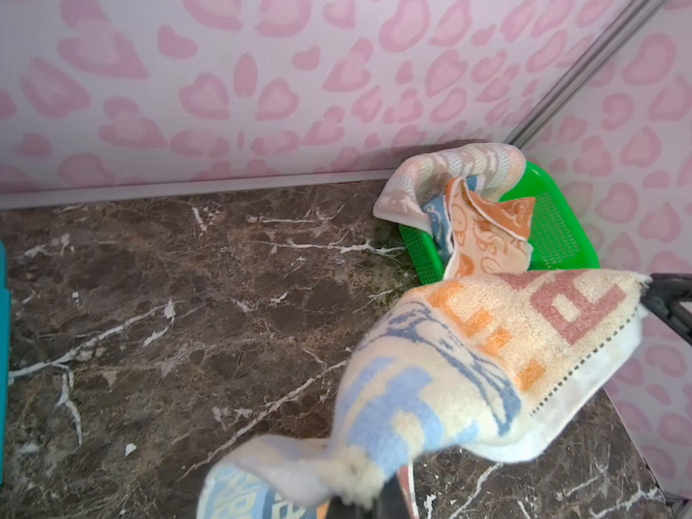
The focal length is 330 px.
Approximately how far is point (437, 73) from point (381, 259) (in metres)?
0.285

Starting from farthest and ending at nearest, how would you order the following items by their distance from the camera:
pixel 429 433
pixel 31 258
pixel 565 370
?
pixel 31 258
pixel 565 370
pixel 429 433

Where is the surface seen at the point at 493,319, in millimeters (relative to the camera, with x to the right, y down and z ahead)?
(86, 33, 189)

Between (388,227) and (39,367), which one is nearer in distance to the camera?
(39,367)

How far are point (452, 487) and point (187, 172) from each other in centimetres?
56.0

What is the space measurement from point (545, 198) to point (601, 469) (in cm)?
46.4

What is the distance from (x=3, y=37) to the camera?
0.312 m

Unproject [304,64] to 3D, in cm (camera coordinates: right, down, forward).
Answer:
(-5.0, -22.8, 43.0)

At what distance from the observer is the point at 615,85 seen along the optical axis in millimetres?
582

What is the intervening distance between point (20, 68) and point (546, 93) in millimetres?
788

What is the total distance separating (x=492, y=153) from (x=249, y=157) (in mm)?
433

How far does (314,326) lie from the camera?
0.469 meters

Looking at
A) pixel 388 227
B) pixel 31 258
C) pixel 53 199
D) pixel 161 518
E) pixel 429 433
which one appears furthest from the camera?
pixel 388 227

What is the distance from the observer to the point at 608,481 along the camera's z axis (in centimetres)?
51.4

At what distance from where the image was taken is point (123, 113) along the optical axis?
40.5cm

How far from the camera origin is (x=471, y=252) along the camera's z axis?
502 millimetres

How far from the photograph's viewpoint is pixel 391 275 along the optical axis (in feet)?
1.801

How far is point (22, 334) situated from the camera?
364mm

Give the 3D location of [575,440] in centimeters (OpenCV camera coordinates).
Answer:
(38.6, 28.3, 52.8)

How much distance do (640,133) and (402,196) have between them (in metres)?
0.451

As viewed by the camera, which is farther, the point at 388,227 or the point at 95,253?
the point at 388,227

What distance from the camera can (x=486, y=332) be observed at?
7.31 inches

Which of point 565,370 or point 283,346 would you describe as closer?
point 565,370
